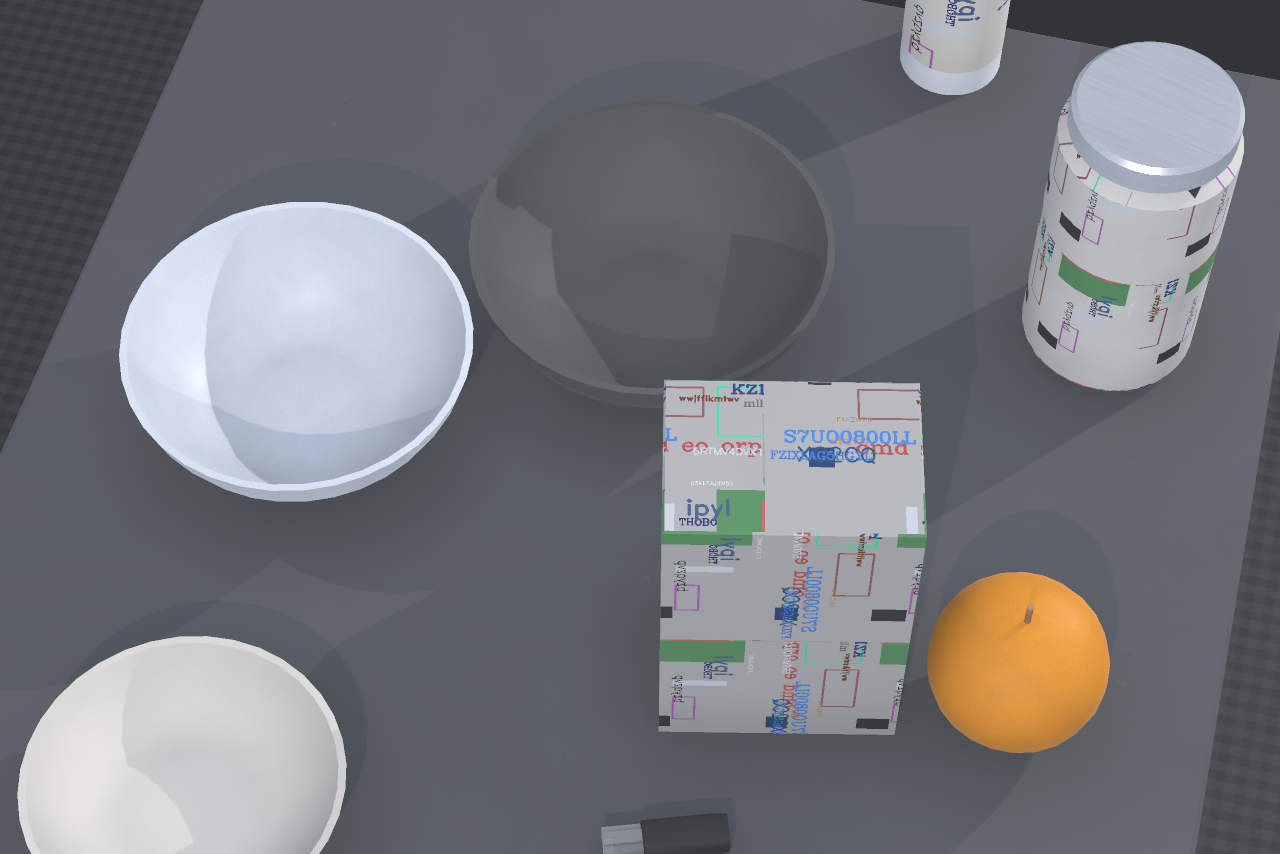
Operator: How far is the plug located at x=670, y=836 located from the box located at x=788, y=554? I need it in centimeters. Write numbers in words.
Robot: fourteen centimetres
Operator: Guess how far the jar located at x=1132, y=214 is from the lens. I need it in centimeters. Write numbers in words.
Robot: one hundred ten centimetres
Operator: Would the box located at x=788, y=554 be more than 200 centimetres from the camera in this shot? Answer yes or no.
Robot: no
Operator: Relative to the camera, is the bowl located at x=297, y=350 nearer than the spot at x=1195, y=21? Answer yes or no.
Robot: yes
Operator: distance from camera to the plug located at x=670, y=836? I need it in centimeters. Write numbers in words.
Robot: one hundred eight centimetres
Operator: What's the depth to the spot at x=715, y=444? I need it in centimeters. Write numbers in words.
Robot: one hundred one centimetres
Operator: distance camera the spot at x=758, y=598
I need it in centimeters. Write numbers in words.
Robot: one hundred three centimetres
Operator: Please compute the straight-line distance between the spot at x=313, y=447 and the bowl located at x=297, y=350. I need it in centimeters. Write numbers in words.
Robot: five centimetres
